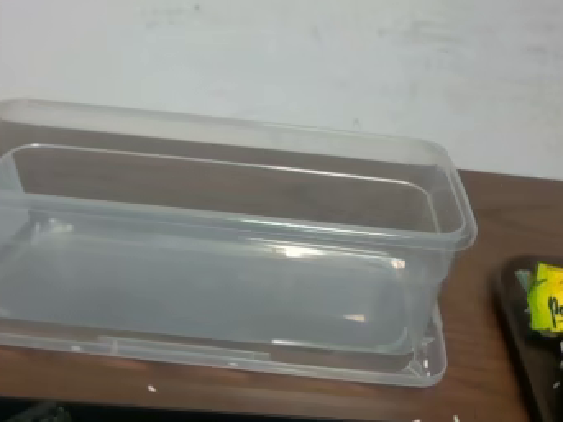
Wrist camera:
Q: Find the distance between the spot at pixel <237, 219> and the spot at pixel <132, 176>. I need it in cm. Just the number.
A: 16.1
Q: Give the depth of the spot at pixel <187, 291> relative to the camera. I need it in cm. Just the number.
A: 31.8
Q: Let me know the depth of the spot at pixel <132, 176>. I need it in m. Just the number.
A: 0.410
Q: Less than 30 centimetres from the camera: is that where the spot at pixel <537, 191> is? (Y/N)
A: N
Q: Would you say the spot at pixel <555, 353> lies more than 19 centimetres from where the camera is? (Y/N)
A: Y
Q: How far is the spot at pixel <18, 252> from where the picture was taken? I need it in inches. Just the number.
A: 12.4
